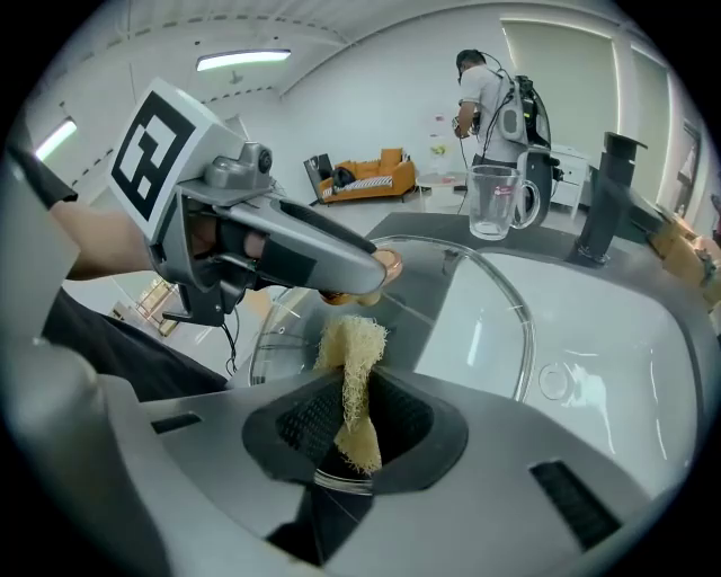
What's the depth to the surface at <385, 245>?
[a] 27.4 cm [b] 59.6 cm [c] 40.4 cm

[a] 27.4 cm

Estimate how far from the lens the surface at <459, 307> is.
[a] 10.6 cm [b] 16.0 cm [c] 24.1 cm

[b] 16.0 cm

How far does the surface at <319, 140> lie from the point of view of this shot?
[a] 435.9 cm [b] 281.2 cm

[b] 281.2 cm

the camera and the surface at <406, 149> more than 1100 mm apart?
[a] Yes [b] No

[a] Yes

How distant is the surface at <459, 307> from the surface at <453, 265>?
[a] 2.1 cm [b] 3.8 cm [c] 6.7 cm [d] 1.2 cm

[c] 6.7 cm

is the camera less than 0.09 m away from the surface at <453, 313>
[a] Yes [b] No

[b] No

